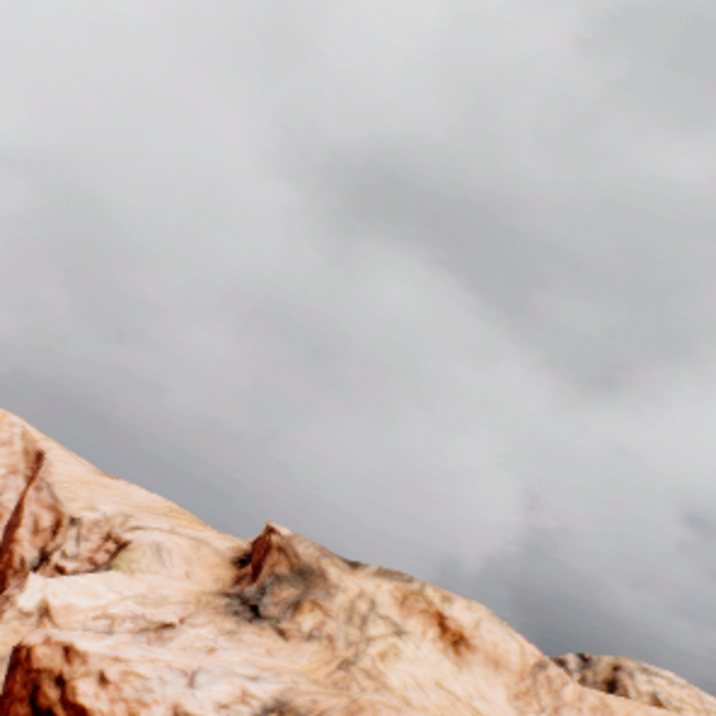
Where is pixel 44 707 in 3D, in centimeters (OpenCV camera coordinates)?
(-1045, 1174, 2340)

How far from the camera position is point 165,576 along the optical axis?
1451 inches

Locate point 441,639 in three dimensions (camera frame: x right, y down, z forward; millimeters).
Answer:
(3887, 13835, 36707)

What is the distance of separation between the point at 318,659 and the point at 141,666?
9437 mm

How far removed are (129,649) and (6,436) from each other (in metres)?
26.6

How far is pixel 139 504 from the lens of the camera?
1757 inches

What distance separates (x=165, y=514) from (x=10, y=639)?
49.0 feet

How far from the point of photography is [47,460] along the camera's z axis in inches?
1710

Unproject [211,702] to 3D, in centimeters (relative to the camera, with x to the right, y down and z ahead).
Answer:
(-477, 1129, 2348)

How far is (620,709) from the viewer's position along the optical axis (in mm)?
35893

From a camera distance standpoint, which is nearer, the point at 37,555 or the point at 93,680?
the point at 93,680

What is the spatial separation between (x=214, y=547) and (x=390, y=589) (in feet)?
32.4

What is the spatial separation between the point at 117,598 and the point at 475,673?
56.6 ft

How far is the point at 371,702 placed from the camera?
25.0m

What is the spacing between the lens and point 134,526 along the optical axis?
39.2 m

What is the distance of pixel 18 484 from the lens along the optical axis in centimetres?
4344

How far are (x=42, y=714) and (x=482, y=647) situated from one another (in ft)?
68.7

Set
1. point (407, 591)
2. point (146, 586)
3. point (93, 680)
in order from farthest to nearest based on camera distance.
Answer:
point (407, 591) > point (146, 586) > point (93, 680)

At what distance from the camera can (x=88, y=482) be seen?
43849mm

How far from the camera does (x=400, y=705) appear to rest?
93.9 feet

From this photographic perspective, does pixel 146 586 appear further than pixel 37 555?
No

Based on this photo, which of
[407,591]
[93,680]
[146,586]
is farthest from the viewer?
[407,591]
